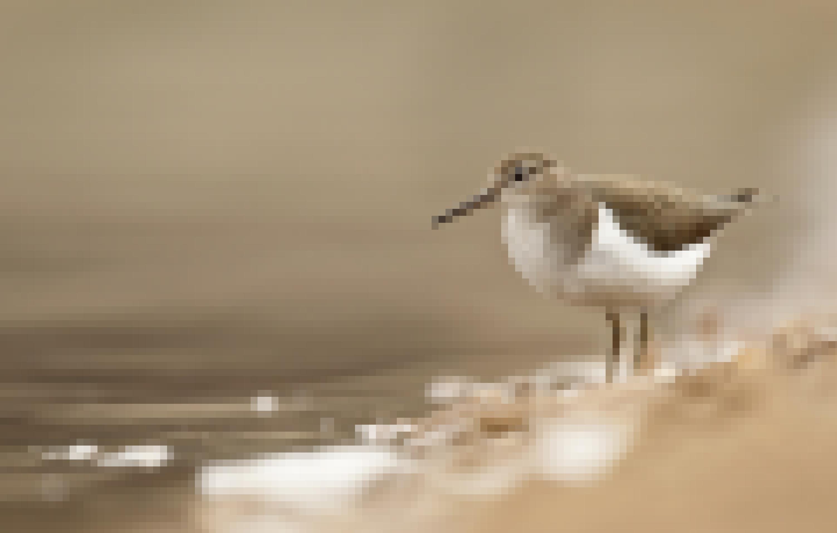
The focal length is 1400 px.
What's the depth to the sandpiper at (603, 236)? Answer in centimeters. Somewhere near 91.2 centimeters.
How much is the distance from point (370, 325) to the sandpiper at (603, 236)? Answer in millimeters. About 415 millimeters apart.
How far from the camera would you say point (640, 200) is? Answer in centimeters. 94.0 centimeters, roughly.
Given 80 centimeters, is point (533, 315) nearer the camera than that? No
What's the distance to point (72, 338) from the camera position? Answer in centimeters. 122.0 centimeters from the camera.
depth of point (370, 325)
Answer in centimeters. 128.5 centimeters.
